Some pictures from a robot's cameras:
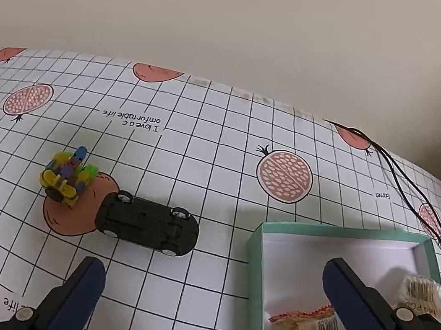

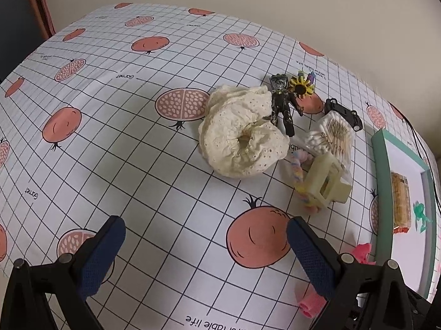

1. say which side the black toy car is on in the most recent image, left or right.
right
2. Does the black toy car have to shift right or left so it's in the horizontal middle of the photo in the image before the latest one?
right
